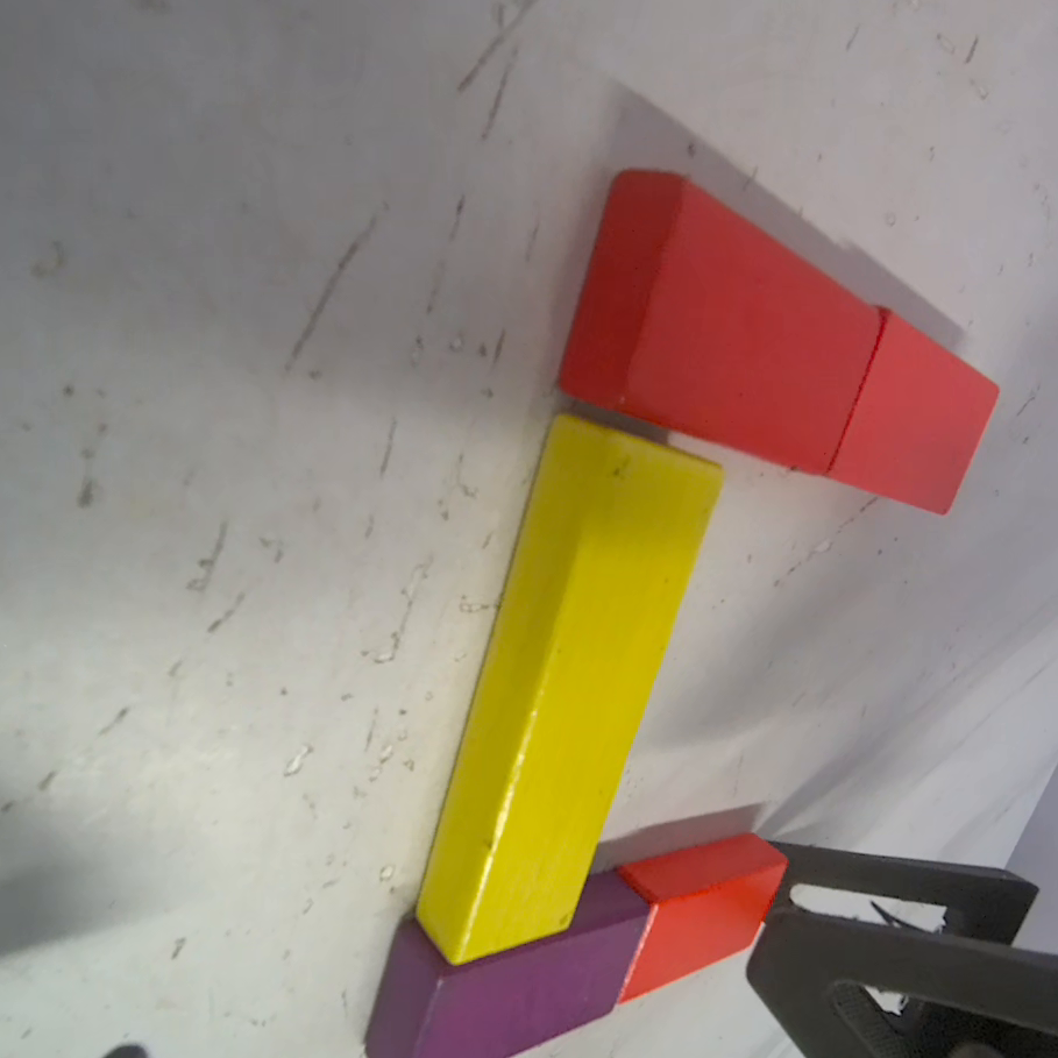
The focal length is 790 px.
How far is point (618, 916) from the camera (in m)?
0.17
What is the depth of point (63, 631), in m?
0.09
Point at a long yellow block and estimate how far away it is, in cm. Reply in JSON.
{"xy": [619, 495], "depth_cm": 11.6}
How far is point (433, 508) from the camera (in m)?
0.11
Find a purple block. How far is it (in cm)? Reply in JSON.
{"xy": [456, 1019], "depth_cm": 14.5}
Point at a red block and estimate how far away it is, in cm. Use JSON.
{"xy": [712, 887], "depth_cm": 19.2}
